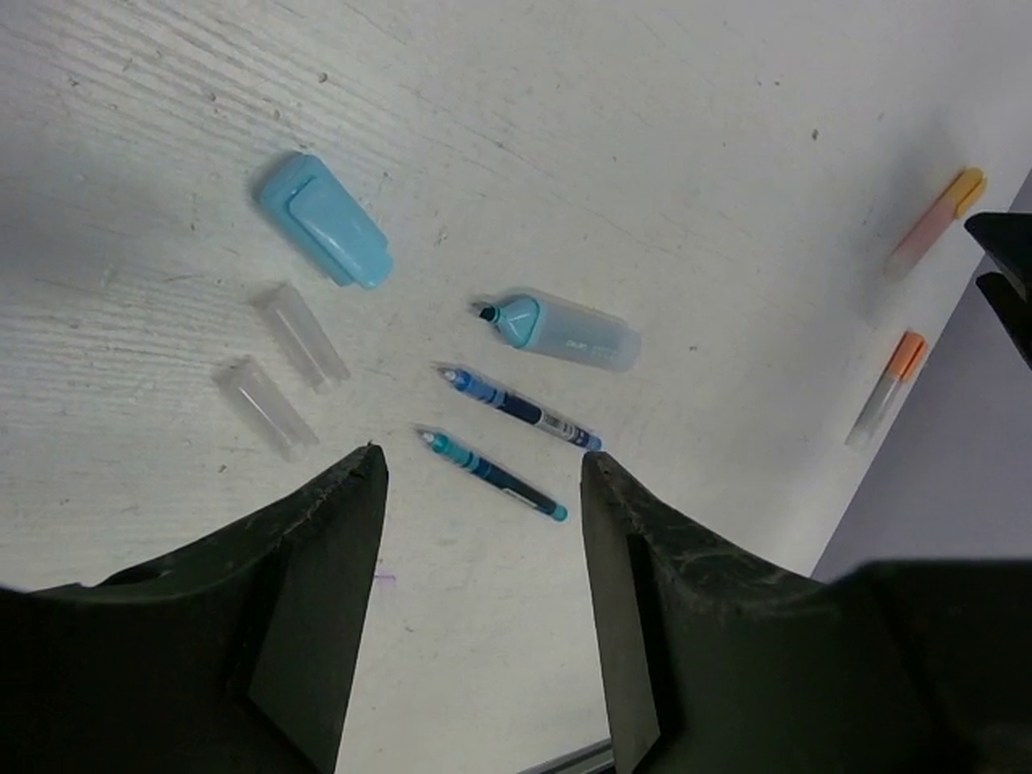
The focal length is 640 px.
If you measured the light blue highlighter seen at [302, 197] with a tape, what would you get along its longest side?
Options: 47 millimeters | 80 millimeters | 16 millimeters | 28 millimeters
47 millimeters
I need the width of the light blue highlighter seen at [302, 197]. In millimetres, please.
23 millimeters
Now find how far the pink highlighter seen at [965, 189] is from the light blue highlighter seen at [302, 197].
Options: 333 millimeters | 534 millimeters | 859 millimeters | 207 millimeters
534 millimeters
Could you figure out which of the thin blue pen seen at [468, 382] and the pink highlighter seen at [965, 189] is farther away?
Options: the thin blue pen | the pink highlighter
the pink highlighter
